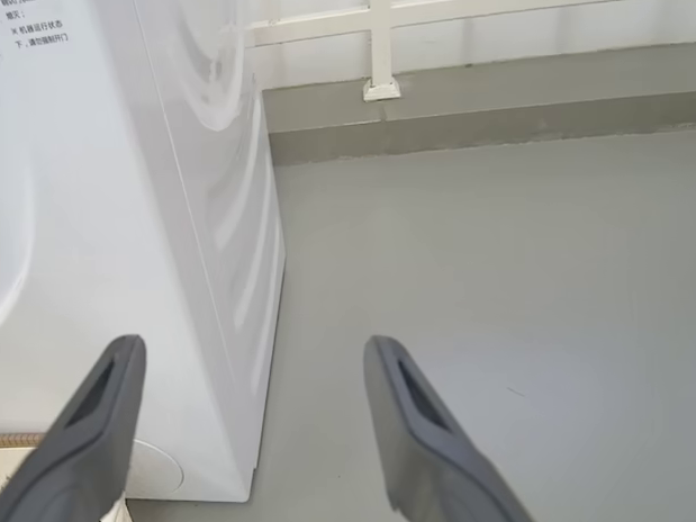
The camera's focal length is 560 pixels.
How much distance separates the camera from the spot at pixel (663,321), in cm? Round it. 76 centimetres
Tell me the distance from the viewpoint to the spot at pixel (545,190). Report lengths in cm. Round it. 103 centimetres
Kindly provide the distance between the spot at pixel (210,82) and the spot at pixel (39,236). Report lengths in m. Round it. 0.21 metres
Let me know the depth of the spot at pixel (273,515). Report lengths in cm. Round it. 55 centimetres
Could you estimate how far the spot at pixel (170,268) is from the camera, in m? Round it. 0.35 metres
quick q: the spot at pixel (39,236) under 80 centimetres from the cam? Yep
